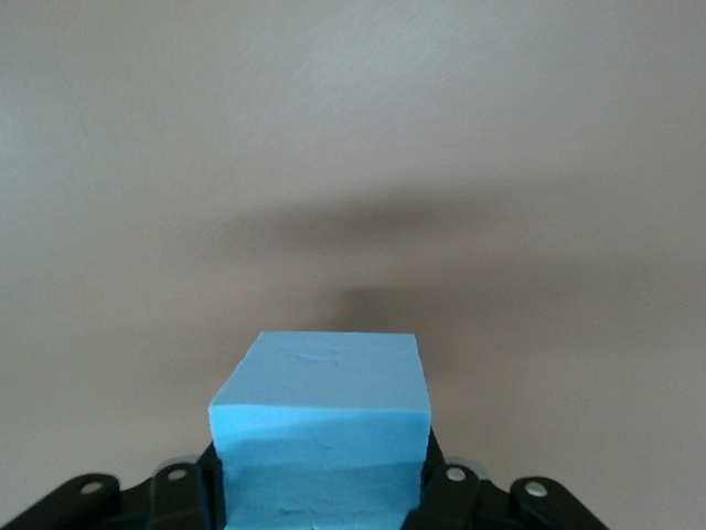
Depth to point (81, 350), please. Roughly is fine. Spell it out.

thirty centimetres

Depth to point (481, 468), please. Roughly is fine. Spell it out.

thirty-one centimetres

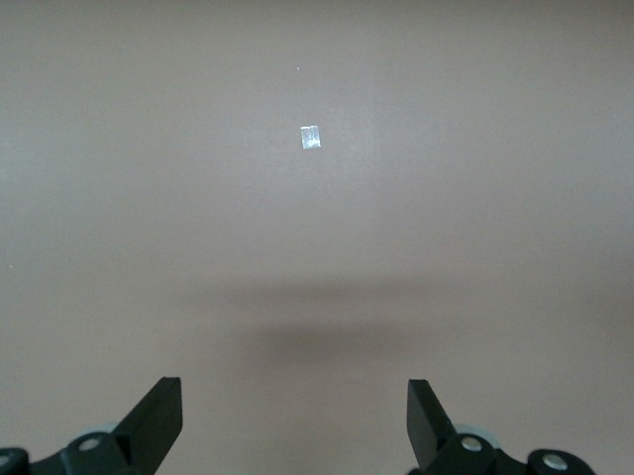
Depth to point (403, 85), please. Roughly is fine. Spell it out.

fifty-two centimetres

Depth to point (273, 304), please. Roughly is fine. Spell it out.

fifty-five centimetres

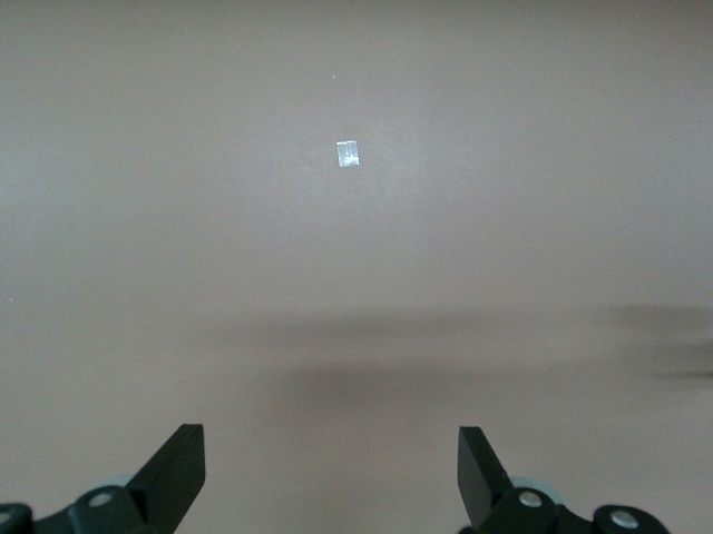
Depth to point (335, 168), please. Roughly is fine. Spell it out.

fifty-three centimetres

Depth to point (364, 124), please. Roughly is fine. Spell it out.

fifty-two centimetres

